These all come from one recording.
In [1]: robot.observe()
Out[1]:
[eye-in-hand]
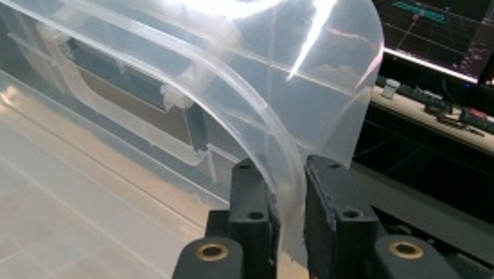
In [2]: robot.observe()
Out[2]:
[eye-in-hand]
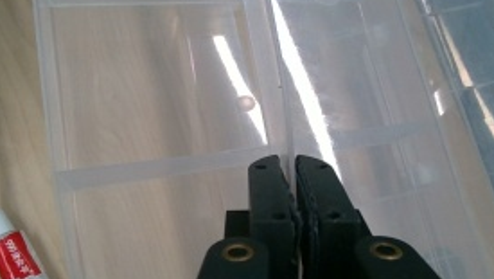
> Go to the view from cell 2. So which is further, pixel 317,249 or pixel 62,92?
pixel 62,92
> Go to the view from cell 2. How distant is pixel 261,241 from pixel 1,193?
0.24 m
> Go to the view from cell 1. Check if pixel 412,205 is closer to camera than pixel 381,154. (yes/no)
yes
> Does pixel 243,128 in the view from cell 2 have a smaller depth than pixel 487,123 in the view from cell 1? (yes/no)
yes
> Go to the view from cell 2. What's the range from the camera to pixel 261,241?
0.08 m
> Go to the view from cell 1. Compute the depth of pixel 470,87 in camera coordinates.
1.43 m
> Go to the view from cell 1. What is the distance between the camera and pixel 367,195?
1.66 m
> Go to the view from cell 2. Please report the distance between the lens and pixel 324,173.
0.10 m
